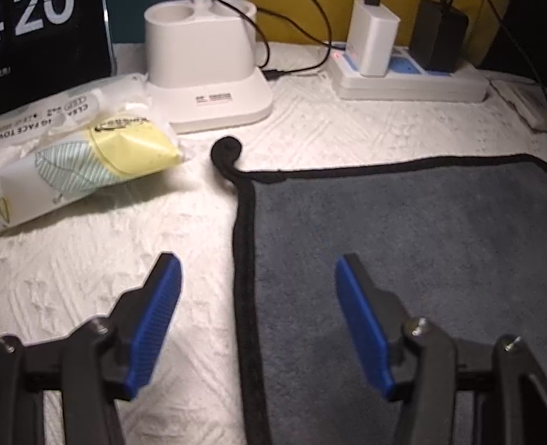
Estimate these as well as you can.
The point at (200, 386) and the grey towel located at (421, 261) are 13.3 cm apart.
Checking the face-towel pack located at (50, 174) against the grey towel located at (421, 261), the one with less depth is the face-towel pack.
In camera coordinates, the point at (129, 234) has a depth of 18.0 cm.
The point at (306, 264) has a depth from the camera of 17.1 cm.
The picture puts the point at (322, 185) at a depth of 20.7 cm.
